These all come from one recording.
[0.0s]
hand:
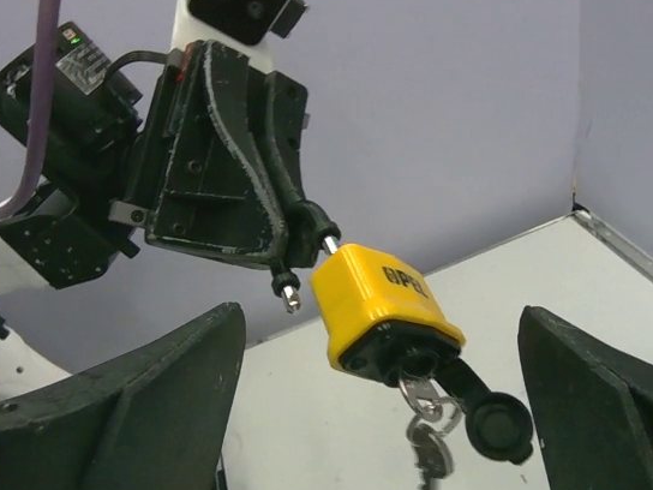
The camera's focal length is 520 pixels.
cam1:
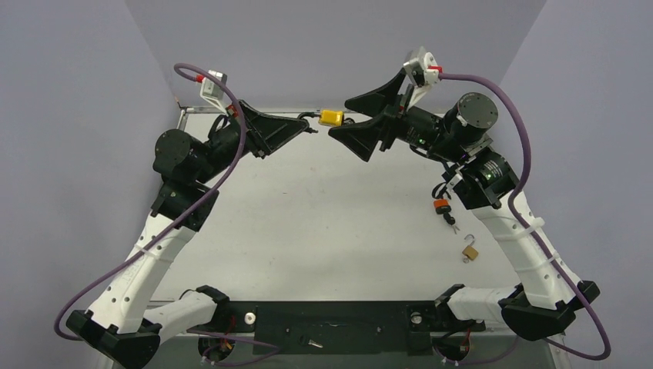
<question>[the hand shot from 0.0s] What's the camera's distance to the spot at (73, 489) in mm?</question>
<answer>approximately 73 mm</answer>
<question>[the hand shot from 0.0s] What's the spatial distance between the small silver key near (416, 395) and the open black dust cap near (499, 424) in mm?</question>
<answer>approximately 27 mm</answer>
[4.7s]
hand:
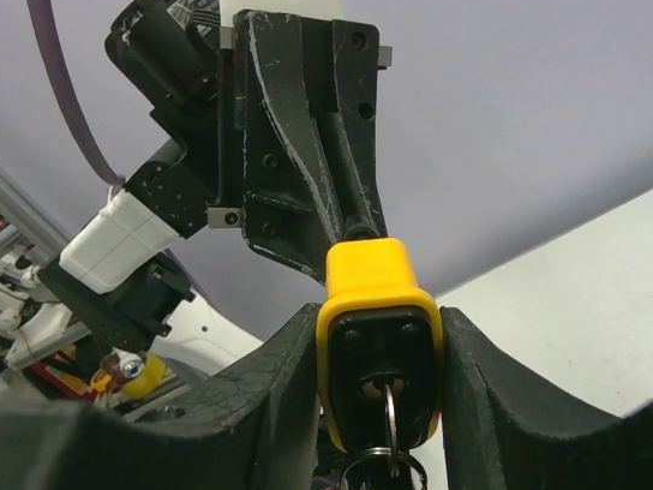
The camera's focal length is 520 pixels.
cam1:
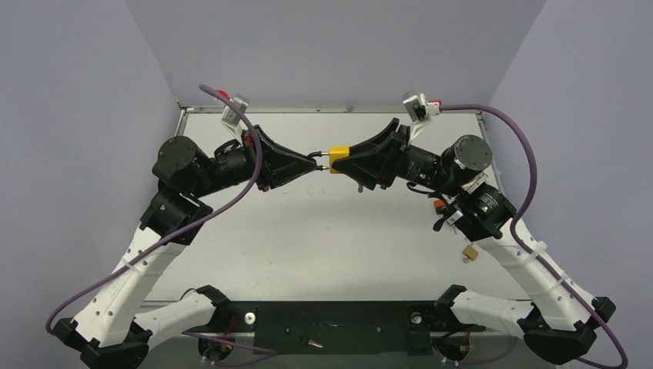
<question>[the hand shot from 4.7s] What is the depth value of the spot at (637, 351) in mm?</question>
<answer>approximately 595 mm</answer>
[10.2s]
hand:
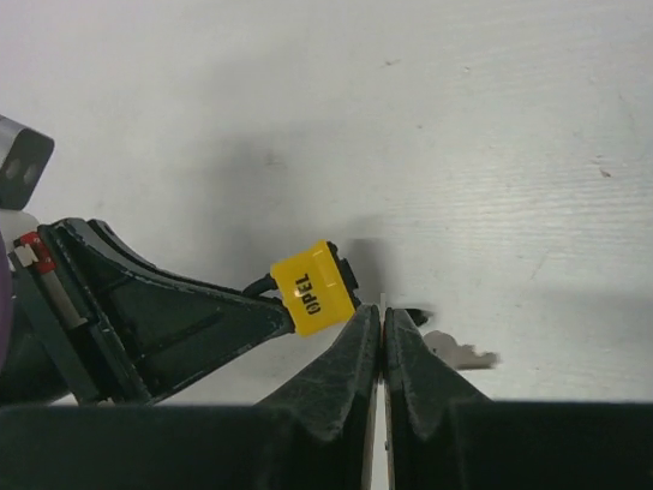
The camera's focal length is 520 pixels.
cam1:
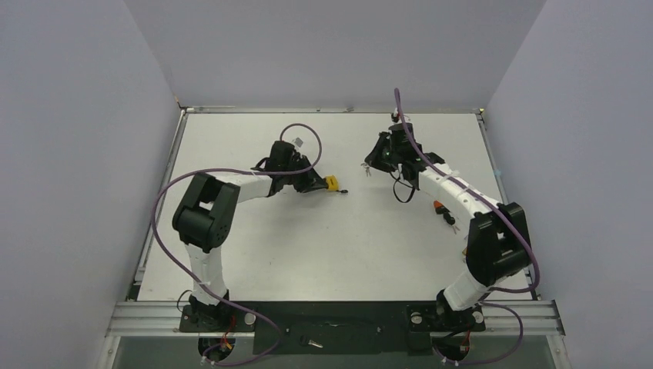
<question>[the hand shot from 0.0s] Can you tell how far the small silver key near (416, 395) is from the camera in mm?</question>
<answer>approximately 145 mm</answer>
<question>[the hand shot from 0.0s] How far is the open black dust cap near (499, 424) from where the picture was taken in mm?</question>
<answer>approximately 125 mm</answer>
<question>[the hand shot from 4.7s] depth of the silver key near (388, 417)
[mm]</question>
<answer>approximately 113 mm</answer>
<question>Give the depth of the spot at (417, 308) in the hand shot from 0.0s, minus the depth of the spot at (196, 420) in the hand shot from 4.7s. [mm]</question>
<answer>76 mm</answer>
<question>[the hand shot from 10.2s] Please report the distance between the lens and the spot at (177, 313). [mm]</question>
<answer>approximately 273 mm</answer>
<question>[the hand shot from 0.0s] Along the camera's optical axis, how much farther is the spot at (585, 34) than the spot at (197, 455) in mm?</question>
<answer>approximately 662 mm</answer>
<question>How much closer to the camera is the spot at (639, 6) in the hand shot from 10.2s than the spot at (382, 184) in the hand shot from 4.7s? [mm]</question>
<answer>550 mm</answer>
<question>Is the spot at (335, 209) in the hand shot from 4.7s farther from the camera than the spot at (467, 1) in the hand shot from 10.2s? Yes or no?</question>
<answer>no</answer>
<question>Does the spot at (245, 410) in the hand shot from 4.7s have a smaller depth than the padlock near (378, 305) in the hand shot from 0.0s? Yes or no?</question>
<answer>yes</answer>
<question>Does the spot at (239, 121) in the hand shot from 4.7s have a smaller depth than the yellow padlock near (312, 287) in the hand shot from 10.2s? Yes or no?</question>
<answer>yes</answer>
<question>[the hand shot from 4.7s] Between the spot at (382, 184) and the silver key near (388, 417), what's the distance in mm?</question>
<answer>approximately 678 mm</answer>
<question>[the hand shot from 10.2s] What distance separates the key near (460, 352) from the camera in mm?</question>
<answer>approximately 283 mm</answer>
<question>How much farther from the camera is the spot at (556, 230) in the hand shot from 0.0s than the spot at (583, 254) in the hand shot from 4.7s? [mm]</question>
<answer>172 mm</answer>
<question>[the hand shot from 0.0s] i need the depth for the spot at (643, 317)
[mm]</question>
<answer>approximately 725 mm</answer>
